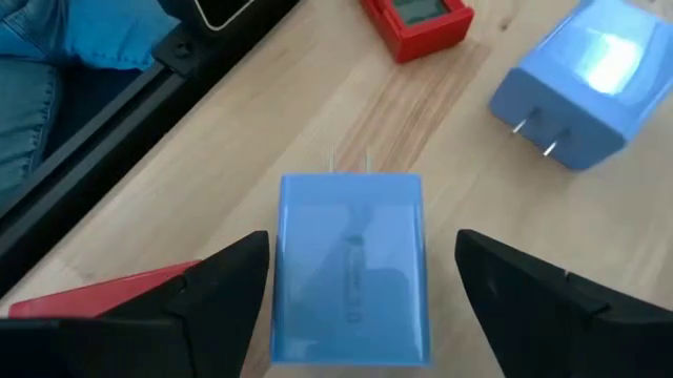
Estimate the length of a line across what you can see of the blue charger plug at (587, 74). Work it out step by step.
True span ≈ 4.3 cm
Edges: (544, 41), (646, 118)
Span in pixels = √((646 - 544)² + (118 - 41)²) = 128 px
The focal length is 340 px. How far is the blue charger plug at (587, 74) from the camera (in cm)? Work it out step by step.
Distance = focal length × true span / span in pixels = 340 × 4.3 / 128 = 11.4 cm
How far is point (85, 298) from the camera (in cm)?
10.9
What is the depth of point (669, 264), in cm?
12.2
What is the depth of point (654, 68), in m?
0.120
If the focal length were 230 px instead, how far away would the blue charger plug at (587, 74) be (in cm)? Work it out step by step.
Distance = focal length × true span / span in pixels = 230 × 4.3 / 128 = 7.7 cm
